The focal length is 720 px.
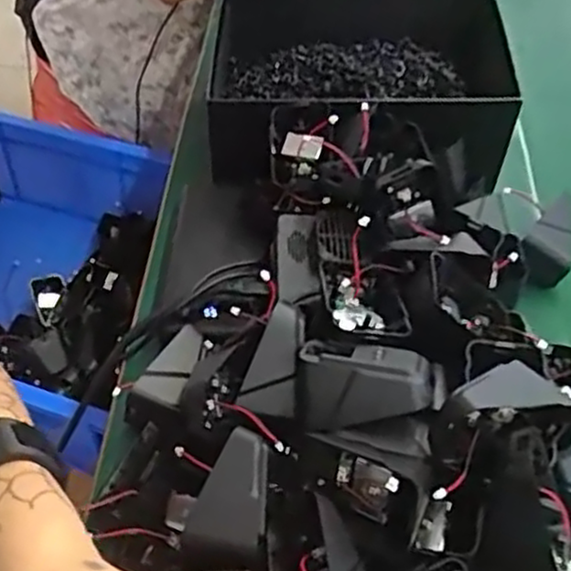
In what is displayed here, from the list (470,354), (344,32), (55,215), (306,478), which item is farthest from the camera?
(55,215)

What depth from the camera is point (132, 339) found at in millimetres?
488

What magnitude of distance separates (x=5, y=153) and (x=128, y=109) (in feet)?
0.608

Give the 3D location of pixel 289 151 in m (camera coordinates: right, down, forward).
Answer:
(0.002, -0.099, 0.546)

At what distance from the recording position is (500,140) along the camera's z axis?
601 mm

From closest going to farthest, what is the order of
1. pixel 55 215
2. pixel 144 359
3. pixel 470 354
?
pixel 470 354
pixel 144 359
pixel 55 215

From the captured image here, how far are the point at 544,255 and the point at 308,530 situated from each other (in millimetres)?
282

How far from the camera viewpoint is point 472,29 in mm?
645

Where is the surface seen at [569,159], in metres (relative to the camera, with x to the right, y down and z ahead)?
(0.436, -0.191, 1.180)

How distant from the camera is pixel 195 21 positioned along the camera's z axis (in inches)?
39.28

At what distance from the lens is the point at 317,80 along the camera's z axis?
0.633 m

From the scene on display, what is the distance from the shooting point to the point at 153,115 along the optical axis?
3.442 feet

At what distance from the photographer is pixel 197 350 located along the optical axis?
1.513ft

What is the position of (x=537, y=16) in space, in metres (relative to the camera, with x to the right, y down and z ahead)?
(0.311, -0.332, 0.960)

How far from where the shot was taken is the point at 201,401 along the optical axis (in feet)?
1.292

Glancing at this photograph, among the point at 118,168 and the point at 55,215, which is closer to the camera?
the point at 118,168

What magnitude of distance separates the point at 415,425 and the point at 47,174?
76.6 cm

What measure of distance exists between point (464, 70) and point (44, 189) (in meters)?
0.608

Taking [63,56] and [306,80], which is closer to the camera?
[306,80]

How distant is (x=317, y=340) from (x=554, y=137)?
2.998ft

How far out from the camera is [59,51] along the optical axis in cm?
100.8

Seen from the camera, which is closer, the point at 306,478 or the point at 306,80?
the point at 306,478

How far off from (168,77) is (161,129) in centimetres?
8.1
